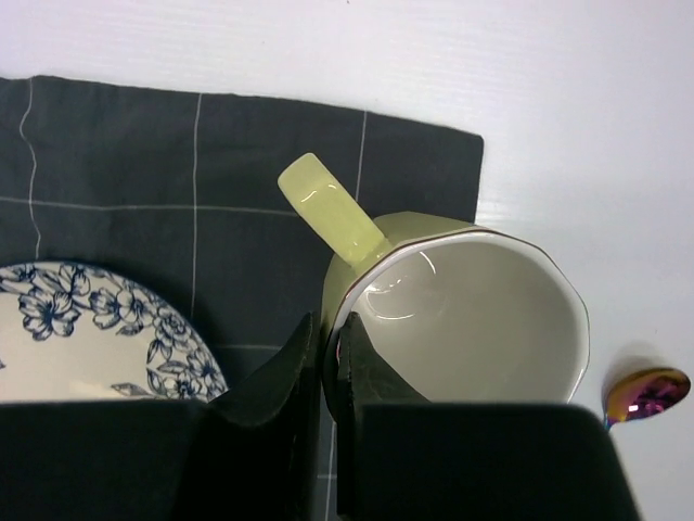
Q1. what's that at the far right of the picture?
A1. a shiny multicoloured spoon

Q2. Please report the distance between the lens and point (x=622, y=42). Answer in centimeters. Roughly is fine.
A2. 27

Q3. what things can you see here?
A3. a mug, a plate, a spoon and a cloth

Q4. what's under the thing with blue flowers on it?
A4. a dark cloth with pale lines

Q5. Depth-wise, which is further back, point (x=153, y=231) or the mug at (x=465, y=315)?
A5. point (x=153, y=231)

